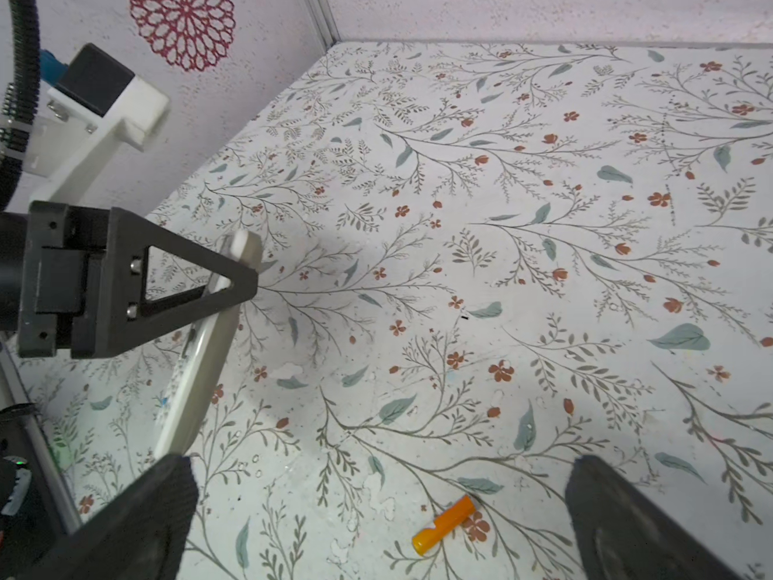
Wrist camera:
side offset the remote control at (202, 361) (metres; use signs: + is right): -0.103
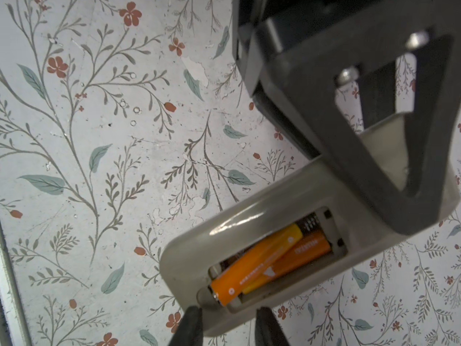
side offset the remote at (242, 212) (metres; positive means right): 0.006
